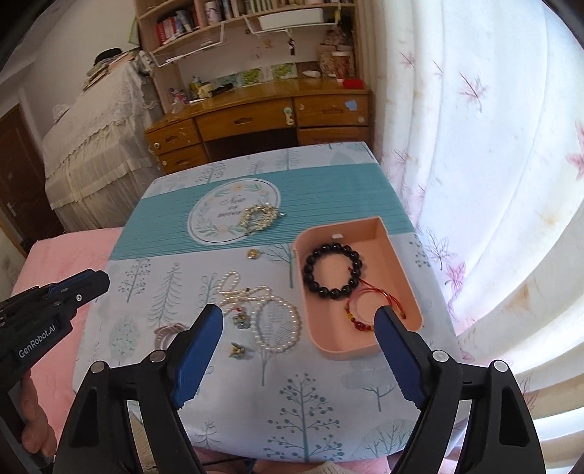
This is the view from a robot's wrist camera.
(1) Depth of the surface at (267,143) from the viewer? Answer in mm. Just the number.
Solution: 1086
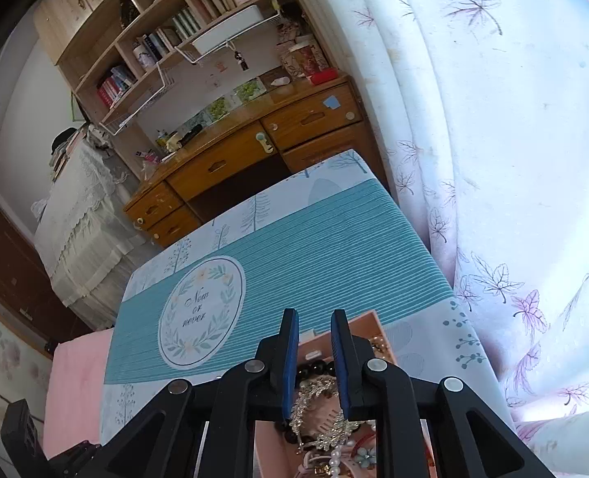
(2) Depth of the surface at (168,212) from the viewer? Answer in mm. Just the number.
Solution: 1099
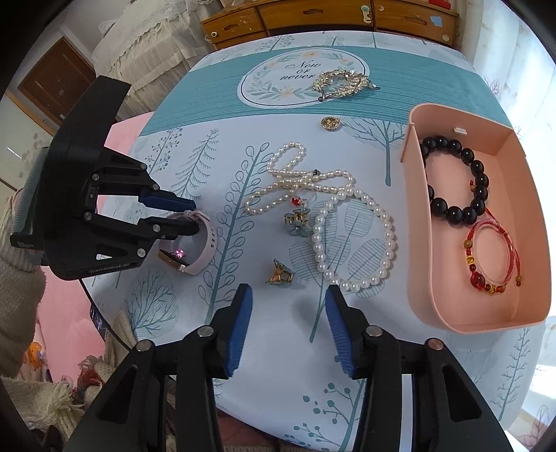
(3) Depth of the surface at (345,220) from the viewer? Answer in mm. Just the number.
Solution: 166
